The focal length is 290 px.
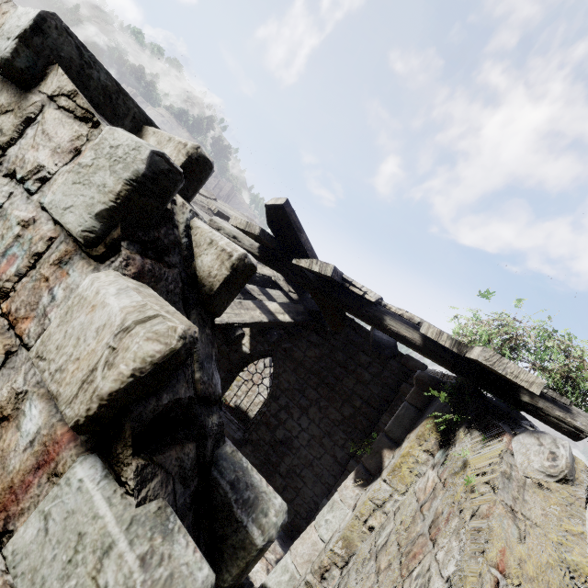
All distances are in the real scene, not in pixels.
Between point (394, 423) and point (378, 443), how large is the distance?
0.46 m

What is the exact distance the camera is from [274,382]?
10.6 m

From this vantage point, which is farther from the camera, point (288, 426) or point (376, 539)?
point (288, 426)

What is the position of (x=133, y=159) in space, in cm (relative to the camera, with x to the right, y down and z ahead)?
(-61, -51, 111)

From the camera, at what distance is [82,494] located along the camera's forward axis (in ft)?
2.70

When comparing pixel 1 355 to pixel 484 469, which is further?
pixel 484 469

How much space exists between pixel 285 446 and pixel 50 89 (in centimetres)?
1055

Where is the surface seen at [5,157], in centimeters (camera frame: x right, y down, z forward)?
(-142, -67, 144)

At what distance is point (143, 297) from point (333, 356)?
9548 mm

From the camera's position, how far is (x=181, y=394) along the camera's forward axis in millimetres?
1145

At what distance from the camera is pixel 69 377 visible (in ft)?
2.92

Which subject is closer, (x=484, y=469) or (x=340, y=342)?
(x=484, y=469)

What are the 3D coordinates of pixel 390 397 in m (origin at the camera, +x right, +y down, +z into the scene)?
(3.05, 3.28, 9.34)

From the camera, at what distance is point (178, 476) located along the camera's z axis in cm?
102

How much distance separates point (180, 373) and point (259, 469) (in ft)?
34.7

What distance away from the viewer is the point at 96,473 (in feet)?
2.84

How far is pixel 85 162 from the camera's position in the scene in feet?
3.89

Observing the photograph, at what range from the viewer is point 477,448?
3354 millimetres

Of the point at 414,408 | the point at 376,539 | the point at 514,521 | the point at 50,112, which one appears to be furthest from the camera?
the point at 414,408

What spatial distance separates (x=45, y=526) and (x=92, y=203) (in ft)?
3.43

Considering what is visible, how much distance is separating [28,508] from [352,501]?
511 centimetres

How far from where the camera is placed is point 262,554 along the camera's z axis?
1.14 meters

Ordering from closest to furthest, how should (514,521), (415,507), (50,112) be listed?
(50,112) → (514,521) → (415,507)
